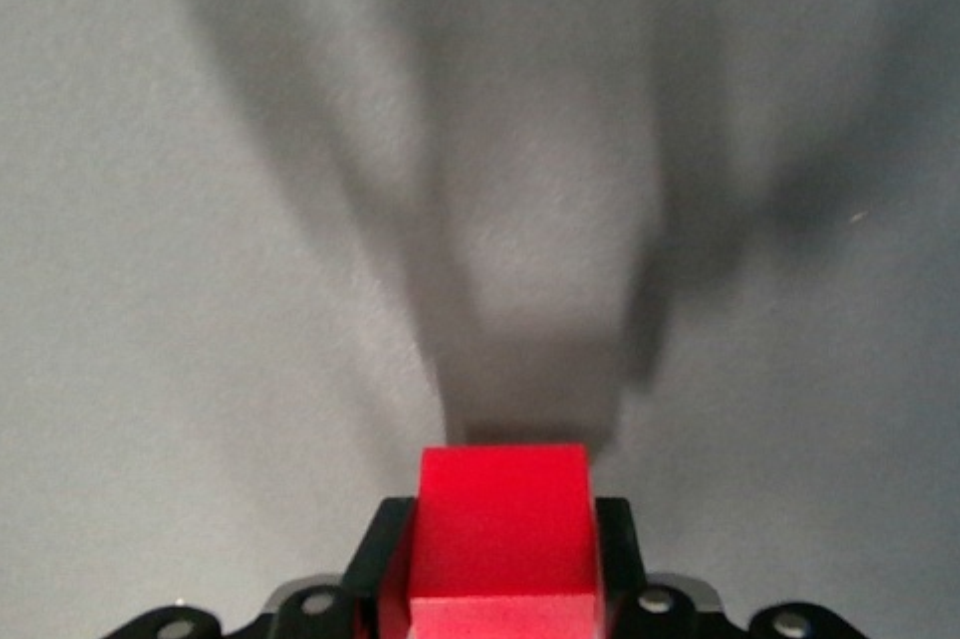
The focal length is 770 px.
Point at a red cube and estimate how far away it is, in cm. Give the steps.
Pixel: (504, 562)
Edge pixels: (410, 566), (597, 562)
Size in pixels = √((597 - 410)² + (566 - 562)²) = 187 px
Actual size ≈ 3.3 cm
Depth = focal length × actual size / size in pixels = 770 × 3.3 / 187 = 13.6 cm
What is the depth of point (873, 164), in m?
0.139
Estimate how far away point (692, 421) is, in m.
0.173
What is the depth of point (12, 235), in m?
0.146
